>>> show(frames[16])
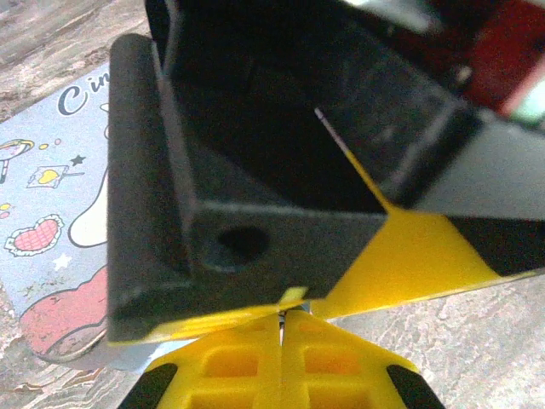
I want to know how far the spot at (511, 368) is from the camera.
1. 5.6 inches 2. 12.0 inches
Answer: 1
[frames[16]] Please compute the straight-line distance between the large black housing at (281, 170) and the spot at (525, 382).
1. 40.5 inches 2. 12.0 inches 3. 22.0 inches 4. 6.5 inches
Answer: 4
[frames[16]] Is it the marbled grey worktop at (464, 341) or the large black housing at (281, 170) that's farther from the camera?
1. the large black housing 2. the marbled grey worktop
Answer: 2
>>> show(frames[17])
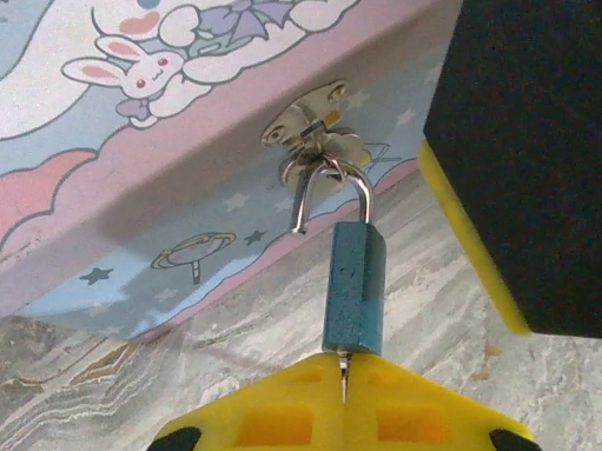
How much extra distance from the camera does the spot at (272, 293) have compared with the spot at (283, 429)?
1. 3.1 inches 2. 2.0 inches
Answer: 1
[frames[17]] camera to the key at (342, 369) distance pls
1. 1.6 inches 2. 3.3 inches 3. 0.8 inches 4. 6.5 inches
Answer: 2
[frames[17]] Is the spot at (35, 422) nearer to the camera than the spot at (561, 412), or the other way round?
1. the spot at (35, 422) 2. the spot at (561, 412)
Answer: 2
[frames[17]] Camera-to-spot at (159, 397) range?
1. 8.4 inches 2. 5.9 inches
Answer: 2
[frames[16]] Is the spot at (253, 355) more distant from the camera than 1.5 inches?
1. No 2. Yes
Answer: 2
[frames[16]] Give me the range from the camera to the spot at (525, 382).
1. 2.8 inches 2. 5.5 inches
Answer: 2
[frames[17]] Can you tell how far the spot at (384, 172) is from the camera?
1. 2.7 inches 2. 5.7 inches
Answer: 2
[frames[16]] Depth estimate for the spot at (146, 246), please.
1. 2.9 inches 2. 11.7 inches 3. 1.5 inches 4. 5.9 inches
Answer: 3
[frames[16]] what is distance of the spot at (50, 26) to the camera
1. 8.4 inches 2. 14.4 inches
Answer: 2
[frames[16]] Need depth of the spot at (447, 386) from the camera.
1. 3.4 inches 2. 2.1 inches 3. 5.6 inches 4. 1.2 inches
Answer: 3
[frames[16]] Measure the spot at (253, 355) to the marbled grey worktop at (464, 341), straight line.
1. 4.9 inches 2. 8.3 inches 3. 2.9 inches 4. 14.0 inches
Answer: 1
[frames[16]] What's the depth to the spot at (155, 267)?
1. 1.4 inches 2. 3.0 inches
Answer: 1
